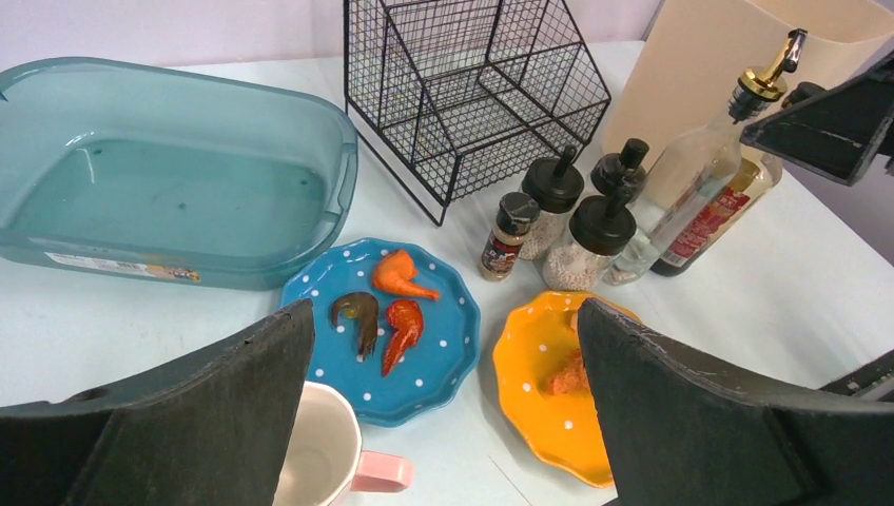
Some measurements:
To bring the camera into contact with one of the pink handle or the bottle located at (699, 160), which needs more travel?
the bottle

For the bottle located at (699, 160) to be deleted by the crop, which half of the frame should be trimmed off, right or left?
right

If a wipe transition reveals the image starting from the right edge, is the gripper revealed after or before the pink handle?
before

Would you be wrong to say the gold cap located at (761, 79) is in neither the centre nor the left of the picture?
no

